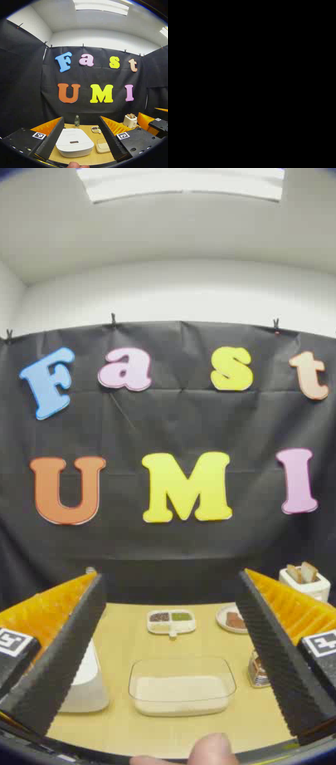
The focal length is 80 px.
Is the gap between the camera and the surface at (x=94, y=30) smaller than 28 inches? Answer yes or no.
No.
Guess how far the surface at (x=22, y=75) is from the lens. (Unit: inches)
24.3
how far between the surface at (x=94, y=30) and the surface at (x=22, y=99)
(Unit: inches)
94.2
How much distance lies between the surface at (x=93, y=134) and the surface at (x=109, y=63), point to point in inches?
41.8
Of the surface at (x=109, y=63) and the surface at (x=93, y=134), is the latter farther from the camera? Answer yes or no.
No.
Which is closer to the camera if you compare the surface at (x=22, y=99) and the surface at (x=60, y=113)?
surface at (x=22, y=99)
